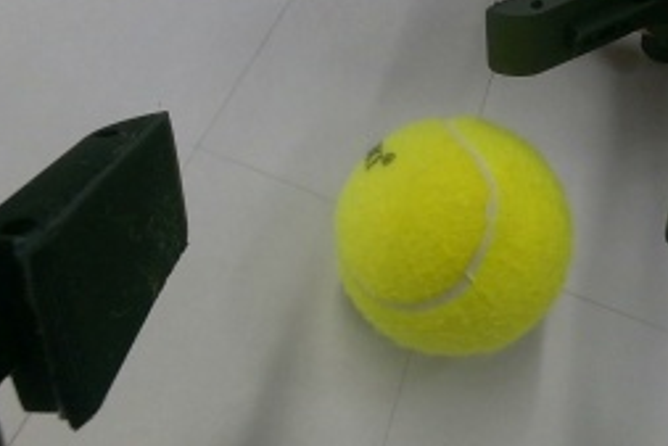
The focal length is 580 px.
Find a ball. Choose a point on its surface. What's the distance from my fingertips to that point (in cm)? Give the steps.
Where the fingertips would meet: pixel (415, 168), depth ≈ 10.8 cm
Ball: pixel (452, 233), depth ≈ 13.5 cm
Ahead = object depth − fingertip depth = 13.5 − 10.8 = 2.7 cm
Right of the fingertips ≈ 1.0 cm
Down from the fingertips ≈ 1.4 cm
Distance = √(ahead² + right² + down²) = √(2.7² + 1.0² + 1.4²) = 3.2 cm
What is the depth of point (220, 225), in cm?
18.7
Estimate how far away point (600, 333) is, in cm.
19.8
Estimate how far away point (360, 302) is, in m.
0.156
